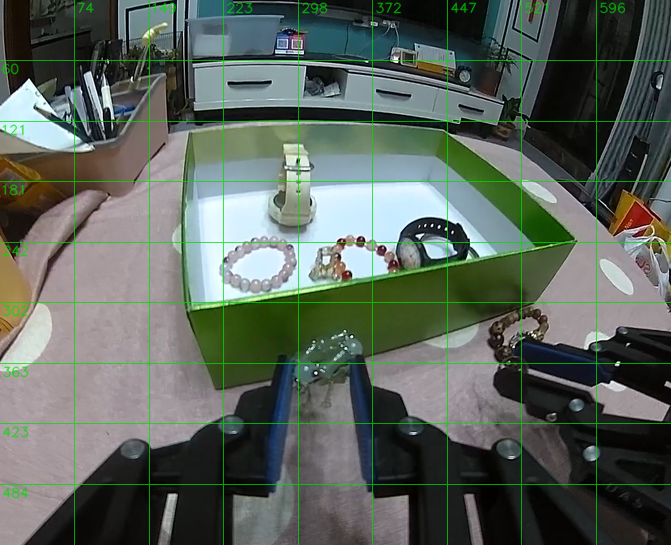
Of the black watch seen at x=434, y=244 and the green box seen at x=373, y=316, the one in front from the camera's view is the green box.
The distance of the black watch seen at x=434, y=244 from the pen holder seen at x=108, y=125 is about 14.3 inches.
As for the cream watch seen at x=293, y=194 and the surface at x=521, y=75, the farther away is the surface at x=521, y=75.
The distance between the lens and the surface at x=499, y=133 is 85.6 inches.
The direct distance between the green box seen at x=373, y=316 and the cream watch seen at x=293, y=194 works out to 4.9 inches.
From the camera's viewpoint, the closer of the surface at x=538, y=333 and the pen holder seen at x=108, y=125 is the surface at x=538, y=333.
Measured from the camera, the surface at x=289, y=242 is 10.4 inches away.
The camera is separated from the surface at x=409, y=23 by 64.3 inches.
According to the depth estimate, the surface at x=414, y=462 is 2.7 inches from the camera.
